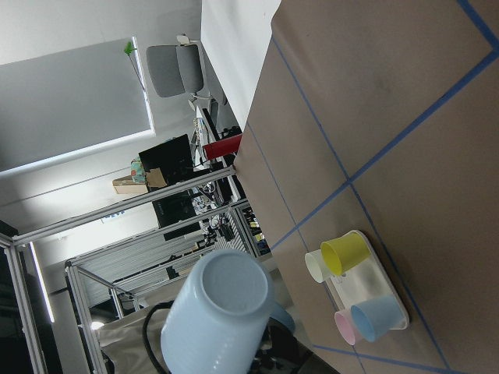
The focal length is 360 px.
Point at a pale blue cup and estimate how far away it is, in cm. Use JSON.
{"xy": [375, 315], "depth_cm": 71.5}
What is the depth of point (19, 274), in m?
1.283
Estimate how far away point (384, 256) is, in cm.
73.3
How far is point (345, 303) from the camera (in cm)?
98.1
